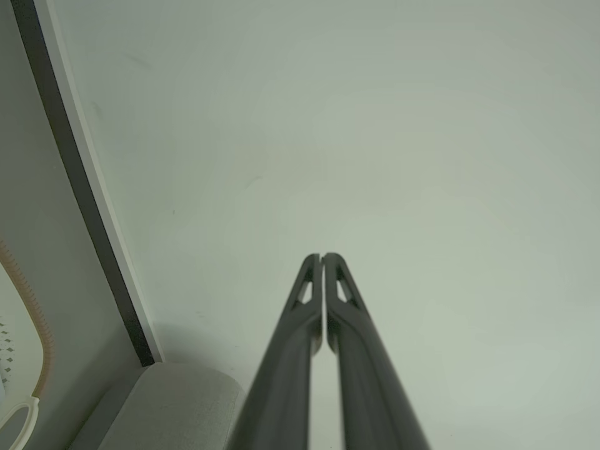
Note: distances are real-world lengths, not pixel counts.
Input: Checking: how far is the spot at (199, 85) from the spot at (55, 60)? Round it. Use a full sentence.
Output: A straight line from the spot at (199, 85) to the spot at (55, 60) would be 24cm long.
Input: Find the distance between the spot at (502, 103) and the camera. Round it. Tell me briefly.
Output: The scene depth at the spot at (502, 103) is 51cm.
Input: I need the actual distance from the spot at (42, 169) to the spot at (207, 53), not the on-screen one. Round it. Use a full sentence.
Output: The distance from the spot at (42, 169) to the spot at (207, 53) is 37cm.
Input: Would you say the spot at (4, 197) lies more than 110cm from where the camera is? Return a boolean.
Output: False
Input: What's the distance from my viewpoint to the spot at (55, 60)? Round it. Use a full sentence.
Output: From the viewpoint of this photo, the spot at (55, 60) is 52cm away.
